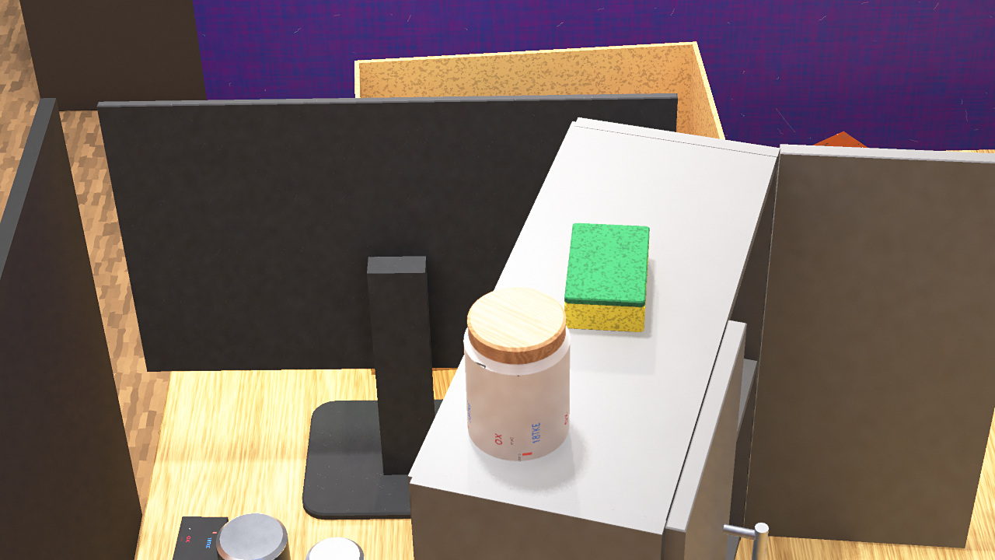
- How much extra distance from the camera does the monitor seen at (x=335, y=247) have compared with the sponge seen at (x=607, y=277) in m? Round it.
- 0.4 m
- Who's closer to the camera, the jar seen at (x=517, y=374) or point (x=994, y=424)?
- the jar seen at (x=517, y=374)
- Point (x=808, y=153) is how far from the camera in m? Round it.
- 1.5 m
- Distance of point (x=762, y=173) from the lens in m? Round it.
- 1.5 m
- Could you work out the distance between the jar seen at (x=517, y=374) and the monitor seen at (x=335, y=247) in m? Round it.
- 0.6 m
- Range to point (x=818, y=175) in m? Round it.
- 1.5 m
